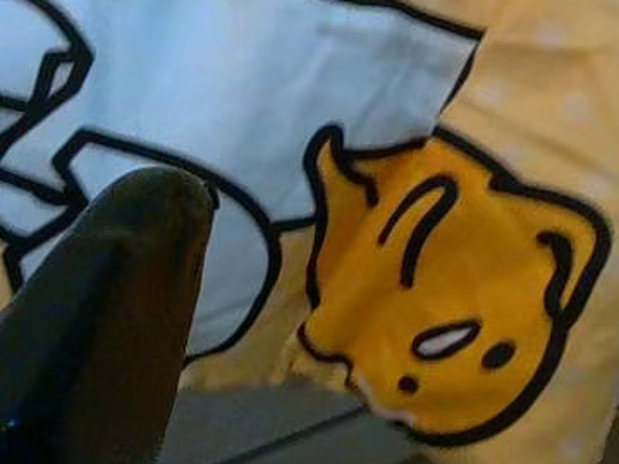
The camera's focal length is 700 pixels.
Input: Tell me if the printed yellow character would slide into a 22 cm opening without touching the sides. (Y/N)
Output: Y
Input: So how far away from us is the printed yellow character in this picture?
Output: 24.9 cm
